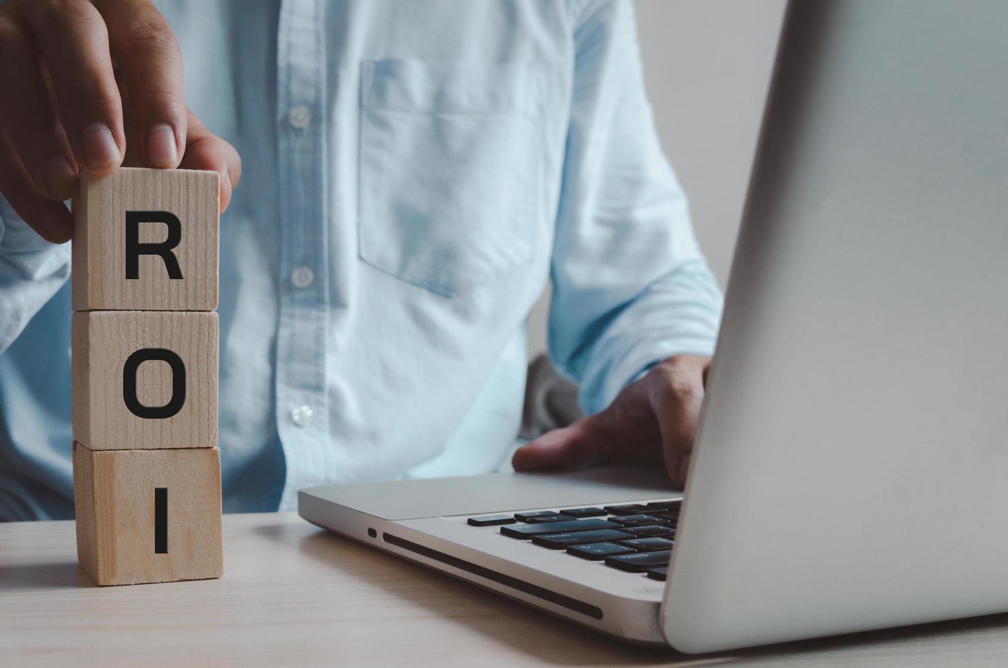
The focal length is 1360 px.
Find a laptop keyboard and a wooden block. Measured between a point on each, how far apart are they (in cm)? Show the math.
Laptop keyboard: at (599, 534), depth ≈ 42.9 cm
Wooden block: at (148, 514), depth ≈ 43.5 cm
Gap in the image plane ≈ 14.4 cm
Depth gap = 43.5 - 42.9 = 0.6 cm
Distance = √(gap in the image plane² + depth gap²) = √(14.4² + 0.6²) = 14.4 cm
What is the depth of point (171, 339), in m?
0.435
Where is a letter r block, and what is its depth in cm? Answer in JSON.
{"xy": [146, 240], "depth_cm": 43.0}
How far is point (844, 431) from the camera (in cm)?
33.0
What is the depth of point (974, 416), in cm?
34.3
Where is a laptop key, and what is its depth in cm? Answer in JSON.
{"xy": [556, 527], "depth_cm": 44.0}
